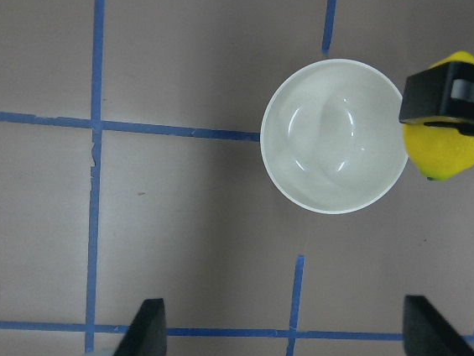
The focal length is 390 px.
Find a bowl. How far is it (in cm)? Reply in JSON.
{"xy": [334, 153], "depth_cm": 45.8}
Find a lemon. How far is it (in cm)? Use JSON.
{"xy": [440, 151], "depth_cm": 30.0}
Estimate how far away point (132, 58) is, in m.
0.42
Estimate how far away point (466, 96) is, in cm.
22.0
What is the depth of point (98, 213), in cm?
44.7
